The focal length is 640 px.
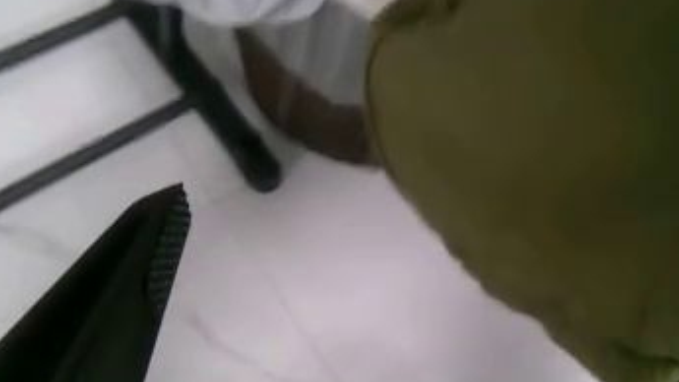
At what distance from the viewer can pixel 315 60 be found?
23.08 inches

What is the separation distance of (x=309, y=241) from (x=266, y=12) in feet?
1.213

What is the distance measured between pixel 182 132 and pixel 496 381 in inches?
18.74

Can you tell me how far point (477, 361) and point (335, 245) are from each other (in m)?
0.220

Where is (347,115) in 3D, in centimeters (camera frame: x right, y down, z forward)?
(1.1, -7.7, 65.7)

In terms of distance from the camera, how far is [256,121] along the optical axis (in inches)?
30.77

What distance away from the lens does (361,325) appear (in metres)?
0.728

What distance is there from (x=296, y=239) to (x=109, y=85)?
282 millimetres

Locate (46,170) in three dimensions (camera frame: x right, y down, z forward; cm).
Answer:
(-31.2, -2.1, 70.4)

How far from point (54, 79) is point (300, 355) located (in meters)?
0.420

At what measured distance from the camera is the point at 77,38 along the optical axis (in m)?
0.770

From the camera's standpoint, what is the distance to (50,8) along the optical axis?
78.2 cm

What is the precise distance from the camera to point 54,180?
2.311 ft

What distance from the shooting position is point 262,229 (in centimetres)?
74.3

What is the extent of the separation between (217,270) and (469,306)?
0.997ft

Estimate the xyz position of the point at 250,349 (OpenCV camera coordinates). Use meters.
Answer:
(-0.093, 0.173, 0.689)

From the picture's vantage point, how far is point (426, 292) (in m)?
0.761

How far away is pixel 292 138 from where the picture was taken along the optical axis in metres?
0.772
